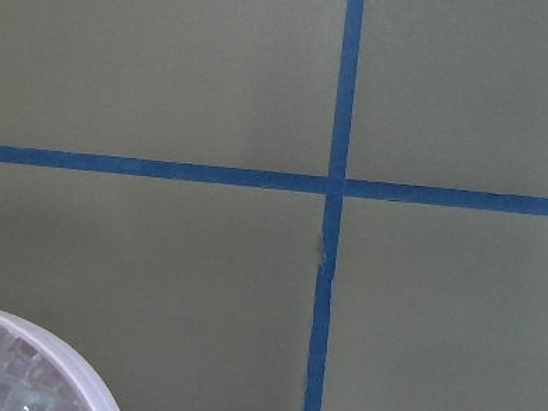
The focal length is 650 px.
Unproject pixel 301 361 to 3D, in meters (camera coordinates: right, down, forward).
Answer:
(0.016, 0.088, 0.368)

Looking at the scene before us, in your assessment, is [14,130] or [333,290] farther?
[14,130]

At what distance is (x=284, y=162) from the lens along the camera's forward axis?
37.8 cm

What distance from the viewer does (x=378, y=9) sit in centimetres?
37.8

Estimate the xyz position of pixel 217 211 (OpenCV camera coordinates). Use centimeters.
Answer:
(-3.3, 0.4, 38.1)

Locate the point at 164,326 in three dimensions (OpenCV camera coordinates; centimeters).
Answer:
(-6.3, 6.9, 37.9)

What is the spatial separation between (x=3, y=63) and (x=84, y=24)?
0.183ft

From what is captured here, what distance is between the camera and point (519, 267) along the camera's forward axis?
357 mm

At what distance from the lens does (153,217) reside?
385 millimetres

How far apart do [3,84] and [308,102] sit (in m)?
0.188

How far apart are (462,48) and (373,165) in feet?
0.283

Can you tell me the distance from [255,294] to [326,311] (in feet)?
0.137

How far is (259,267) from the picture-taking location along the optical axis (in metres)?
0.375

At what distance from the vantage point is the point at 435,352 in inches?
14.16

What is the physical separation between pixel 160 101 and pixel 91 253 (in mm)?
99

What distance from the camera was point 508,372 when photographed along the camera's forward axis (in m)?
0.354

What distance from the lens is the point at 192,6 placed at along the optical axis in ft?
1.286

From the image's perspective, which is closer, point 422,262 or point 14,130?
point 422,262

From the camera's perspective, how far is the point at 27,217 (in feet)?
1.293

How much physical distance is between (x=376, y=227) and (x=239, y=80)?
0.119 meters

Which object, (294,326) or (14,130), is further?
(14,130)
